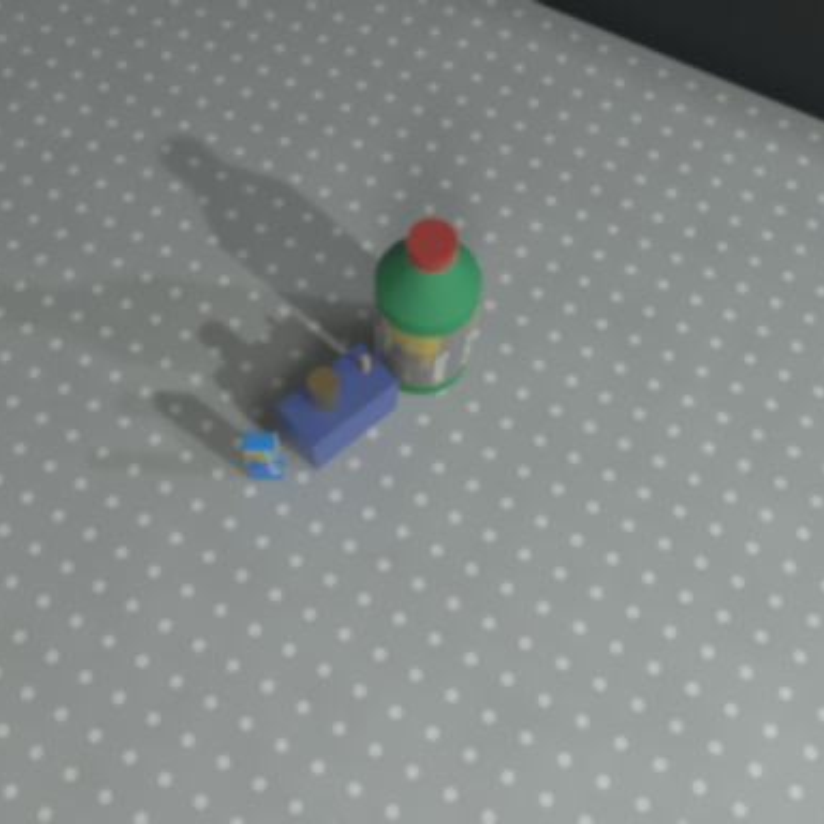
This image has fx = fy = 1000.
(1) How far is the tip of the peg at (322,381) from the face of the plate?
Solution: 2.6 cm.
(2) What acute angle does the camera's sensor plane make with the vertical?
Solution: 68°.
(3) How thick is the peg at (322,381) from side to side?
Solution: 2.0 cm.
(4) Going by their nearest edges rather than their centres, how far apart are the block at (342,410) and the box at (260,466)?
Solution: 1.4 cm.
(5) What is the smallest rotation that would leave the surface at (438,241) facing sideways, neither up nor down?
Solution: 90°.
